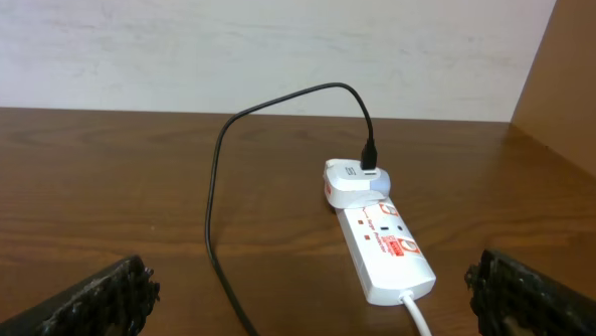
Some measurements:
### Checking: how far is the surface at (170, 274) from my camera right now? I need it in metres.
0.290 metres

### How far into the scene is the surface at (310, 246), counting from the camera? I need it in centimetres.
33.1 centimetres

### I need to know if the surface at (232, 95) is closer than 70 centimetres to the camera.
yes

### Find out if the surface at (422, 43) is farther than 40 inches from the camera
no

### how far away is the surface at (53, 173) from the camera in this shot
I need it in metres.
0.408 metres

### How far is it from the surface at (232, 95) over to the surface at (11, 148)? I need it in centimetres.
31.9 centimetres

